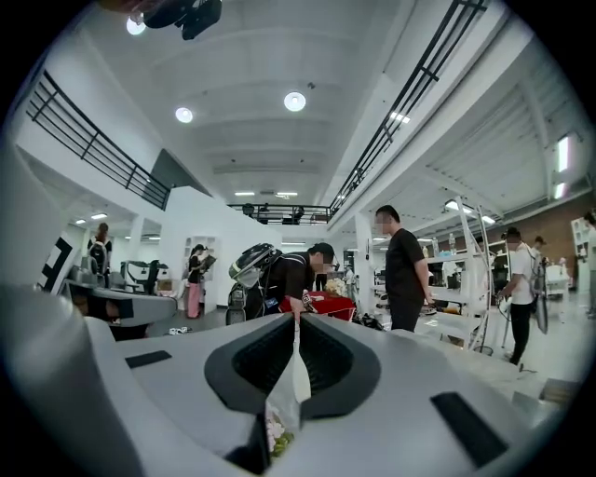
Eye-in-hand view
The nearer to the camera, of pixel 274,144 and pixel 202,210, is pixel 202,210.
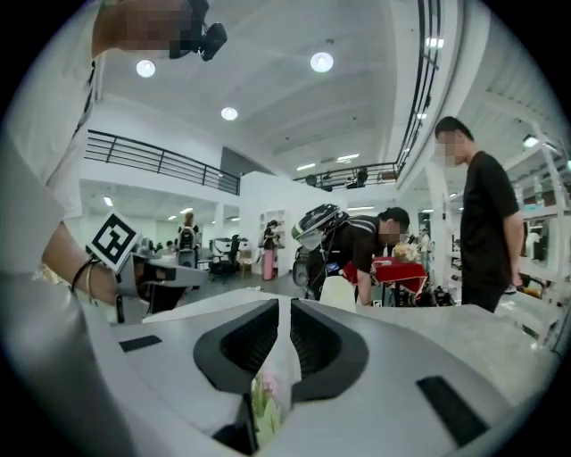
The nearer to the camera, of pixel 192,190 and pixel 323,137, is pixel 192,190.
